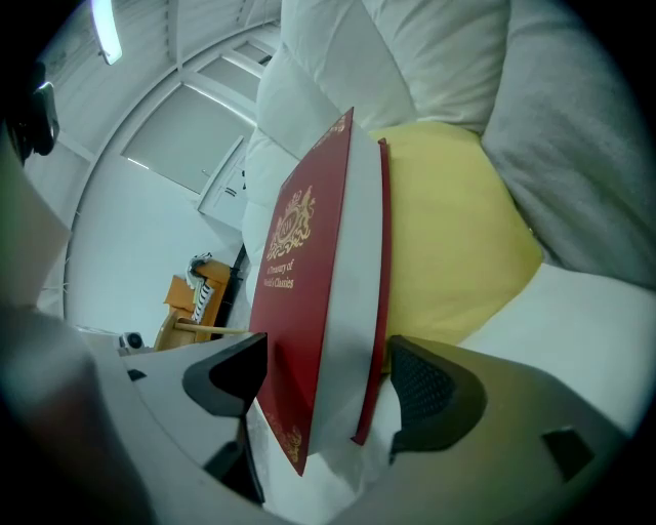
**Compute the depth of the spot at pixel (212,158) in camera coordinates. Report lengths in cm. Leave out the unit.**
165.7

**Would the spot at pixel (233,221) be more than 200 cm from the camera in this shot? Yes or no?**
No.

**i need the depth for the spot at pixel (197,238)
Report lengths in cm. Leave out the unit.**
170.1

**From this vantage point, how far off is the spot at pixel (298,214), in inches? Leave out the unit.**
4.4

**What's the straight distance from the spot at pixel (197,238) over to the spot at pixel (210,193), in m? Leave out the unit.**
0.705

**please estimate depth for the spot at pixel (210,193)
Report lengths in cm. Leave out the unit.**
138.2

